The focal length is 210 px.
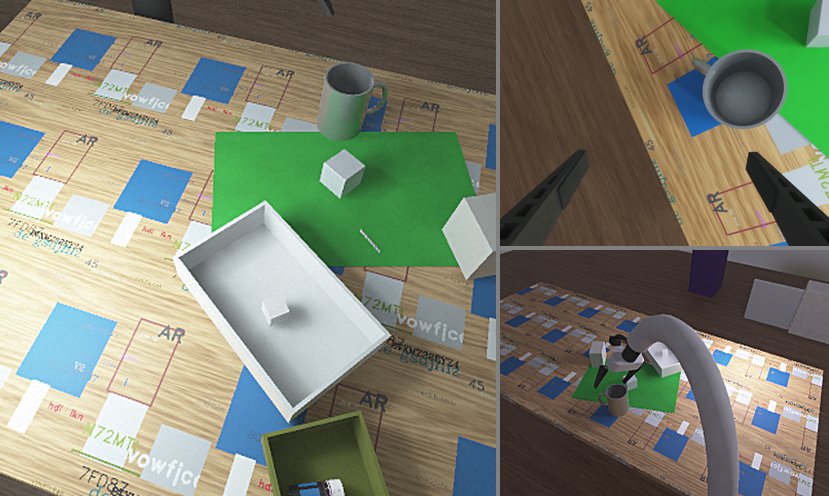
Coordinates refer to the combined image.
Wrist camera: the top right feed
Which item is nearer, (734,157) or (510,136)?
(734,157)

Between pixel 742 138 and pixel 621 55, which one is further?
pixel 621 55

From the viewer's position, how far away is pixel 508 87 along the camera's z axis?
5.955 feet

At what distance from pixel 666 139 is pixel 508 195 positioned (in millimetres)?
2105

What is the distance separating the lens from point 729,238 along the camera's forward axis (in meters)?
0.34

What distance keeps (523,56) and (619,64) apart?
177.2cm

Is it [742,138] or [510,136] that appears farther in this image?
[510,136]

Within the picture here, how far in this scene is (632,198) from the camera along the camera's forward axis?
1.44 m

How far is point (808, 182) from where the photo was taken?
11.68 inches

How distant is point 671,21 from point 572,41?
4.771 feet

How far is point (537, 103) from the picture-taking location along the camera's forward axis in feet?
5.61

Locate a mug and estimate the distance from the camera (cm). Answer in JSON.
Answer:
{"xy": [743, 88], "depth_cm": 31.6}

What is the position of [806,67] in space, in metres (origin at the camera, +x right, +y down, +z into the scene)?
(0.193, -0.075, 0.291)

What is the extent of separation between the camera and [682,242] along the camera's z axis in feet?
4.37

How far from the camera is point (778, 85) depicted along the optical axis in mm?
240

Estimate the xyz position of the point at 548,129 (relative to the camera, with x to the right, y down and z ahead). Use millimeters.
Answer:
(-909, 48, 1679)

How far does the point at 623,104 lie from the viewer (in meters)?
1.44

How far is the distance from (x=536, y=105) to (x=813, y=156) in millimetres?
1885
